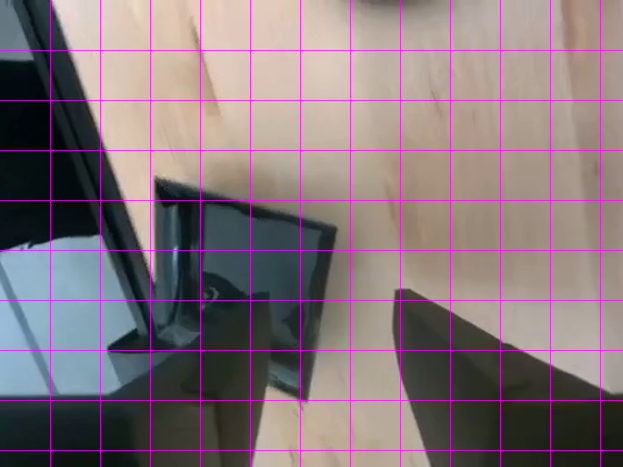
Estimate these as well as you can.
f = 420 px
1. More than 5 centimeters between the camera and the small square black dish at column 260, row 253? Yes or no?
yes
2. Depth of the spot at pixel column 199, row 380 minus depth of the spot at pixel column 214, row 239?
-8.0 centimeters
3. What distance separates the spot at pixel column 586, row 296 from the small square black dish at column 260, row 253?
8.8 centimeters
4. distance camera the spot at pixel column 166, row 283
15.5 centimeters
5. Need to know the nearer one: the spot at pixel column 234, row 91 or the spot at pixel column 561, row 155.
the spot at pixel column 561, row 155
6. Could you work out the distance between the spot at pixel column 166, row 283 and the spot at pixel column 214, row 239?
3.1 centimeters
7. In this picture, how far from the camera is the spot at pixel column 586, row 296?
10.3 centimeters
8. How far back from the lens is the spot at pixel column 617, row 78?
8.9 centimeters
